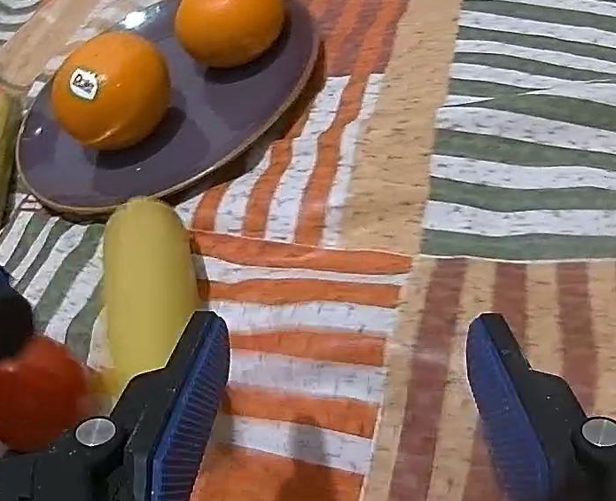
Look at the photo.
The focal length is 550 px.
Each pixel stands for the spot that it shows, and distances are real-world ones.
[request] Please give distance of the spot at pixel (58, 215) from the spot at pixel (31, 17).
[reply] 29.7 cm
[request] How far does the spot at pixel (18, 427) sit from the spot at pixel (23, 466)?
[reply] 11.2 cm
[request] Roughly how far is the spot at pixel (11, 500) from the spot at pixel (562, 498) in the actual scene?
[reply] 8.1 cm
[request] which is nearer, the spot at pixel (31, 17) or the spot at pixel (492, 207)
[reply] The spot at pixel (492, 207)
